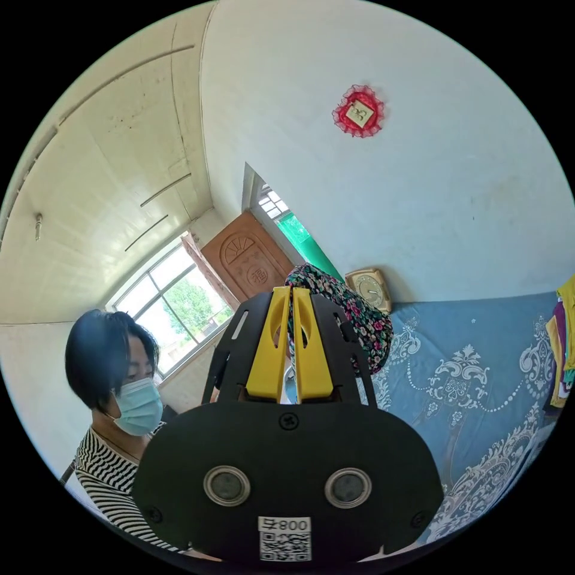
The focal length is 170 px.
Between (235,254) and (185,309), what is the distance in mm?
1744

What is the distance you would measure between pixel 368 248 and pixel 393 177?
41.5cm

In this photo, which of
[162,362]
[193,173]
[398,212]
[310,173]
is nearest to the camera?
[398,212]

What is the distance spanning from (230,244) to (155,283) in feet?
6.97

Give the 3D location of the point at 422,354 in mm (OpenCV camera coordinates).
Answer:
(522, 238, 491)

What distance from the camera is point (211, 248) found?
77.69 inches

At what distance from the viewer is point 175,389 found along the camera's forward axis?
7.949 feet

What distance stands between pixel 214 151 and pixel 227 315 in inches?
101.46

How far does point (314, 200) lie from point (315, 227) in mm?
201

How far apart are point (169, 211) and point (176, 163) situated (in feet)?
2.87

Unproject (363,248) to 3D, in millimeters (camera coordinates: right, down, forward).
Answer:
(429, -243, 862)

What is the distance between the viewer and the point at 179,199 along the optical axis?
1.95 metres

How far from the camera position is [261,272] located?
2005 millimetres

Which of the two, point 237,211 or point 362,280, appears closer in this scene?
point 362,280

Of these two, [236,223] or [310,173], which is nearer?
[310,173]

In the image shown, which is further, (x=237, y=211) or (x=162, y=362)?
(x=162, y=362)

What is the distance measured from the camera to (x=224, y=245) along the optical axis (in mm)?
1967

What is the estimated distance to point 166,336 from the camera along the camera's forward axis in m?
2.71

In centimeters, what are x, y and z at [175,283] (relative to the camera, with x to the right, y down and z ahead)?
(-215.1, -18.6, 285.3)

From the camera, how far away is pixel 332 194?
0.78 meters

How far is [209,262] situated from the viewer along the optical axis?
6.531 feet

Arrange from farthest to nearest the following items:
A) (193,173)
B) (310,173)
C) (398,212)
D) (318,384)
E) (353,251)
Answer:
(193,173)
(353,251)
(310,173)
(398,212)
(318,384)

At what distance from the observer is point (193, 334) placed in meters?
2.85
